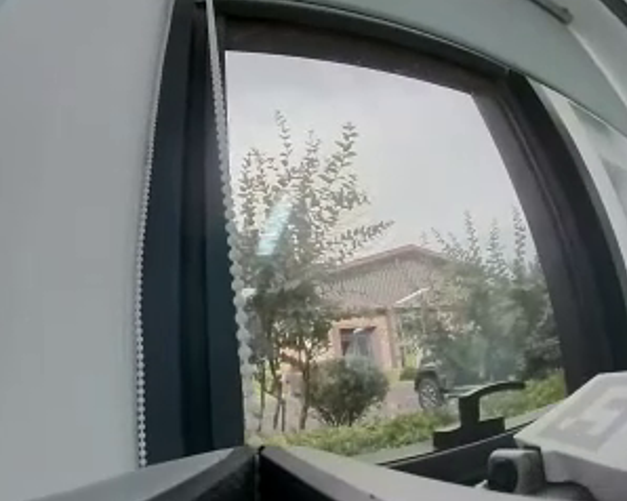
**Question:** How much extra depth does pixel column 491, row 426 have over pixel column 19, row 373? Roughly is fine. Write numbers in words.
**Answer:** twenty centimetres

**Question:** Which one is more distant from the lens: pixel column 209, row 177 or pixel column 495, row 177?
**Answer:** pixel column 495, row 177

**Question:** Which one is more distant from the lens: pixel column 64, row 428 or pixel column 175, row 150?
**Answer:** pixel column 175, row 150

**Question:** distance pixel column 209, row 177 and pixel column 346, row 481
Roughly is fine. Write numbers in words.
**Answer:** thirty-three centimetres

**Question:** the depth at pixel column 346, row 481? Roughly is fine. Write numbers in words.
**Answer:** seven centimetres

